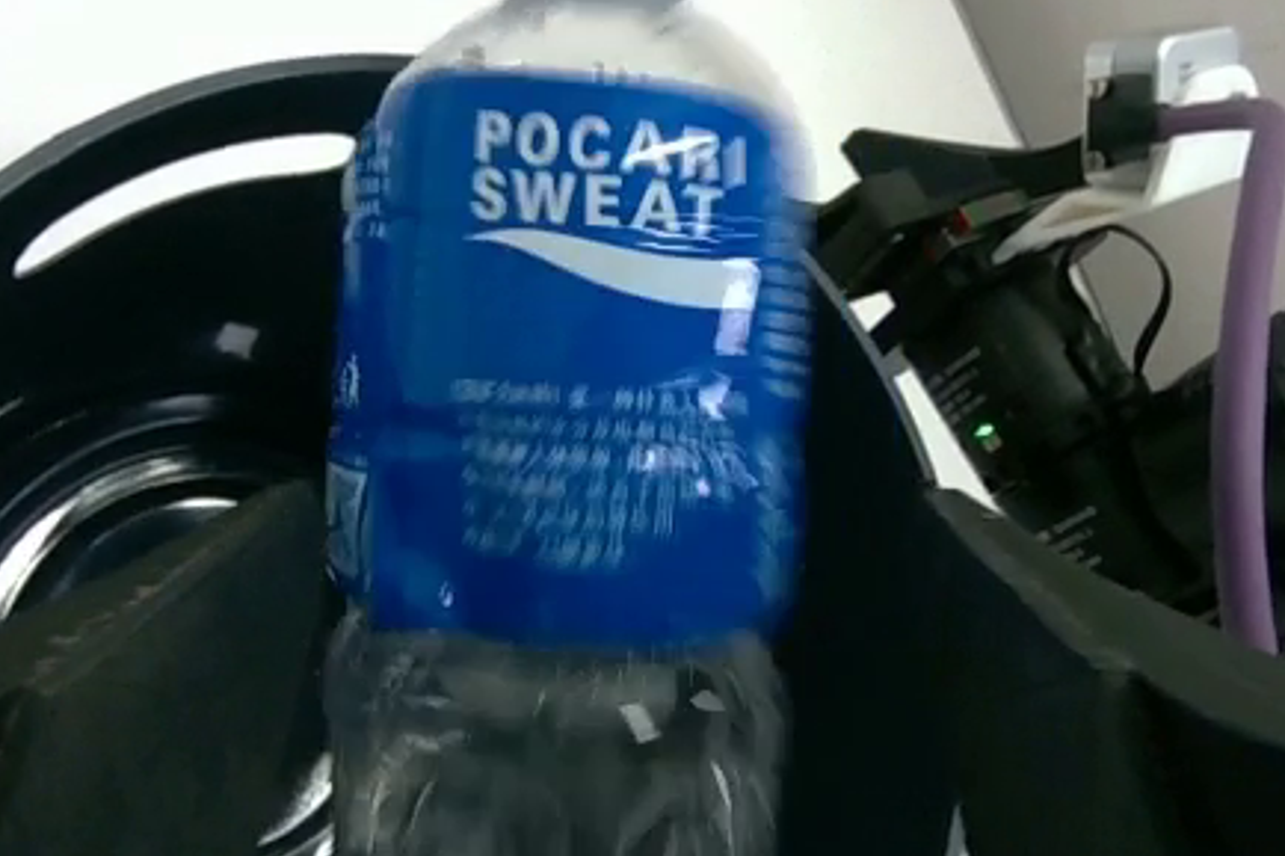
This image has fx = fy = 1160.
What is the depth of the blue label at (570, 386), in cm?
12.5
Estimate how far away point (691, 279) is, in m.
0.127
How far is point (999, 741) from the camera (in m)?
0.116
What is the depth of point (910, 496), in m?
0.215
